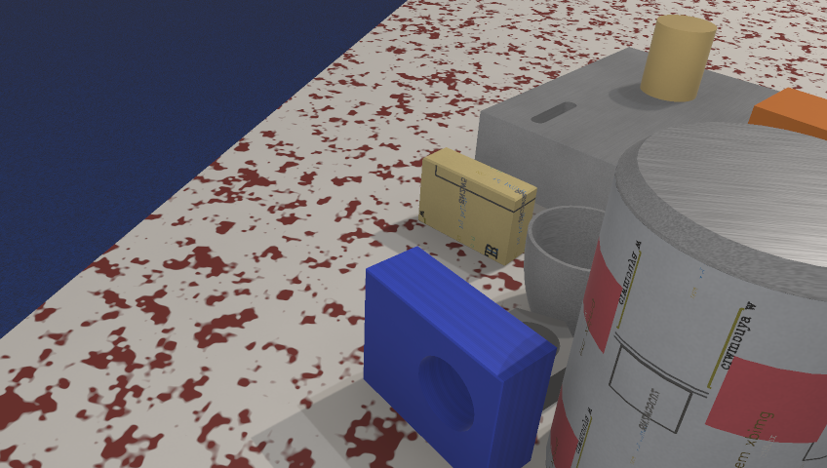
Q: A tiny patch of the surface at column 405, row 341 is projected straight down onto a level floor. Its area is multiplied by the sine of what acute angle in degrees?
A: 0
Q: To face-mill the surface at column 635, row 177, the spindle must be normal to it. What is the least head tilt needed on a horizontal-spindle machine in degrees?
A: 45
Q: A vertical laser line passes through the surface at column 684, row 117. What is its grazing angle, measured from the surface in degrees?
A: 90
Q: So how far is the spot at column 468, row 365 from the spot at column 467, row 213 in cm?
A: 13
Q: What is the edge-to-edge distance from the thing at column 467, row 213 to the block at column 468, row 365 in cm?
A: 7
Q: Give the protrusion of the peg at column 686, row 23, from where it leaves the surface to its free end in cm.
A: 4
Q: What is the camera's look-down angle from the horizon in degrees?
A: 34
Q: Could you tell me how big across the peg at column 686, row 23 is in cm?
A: 3
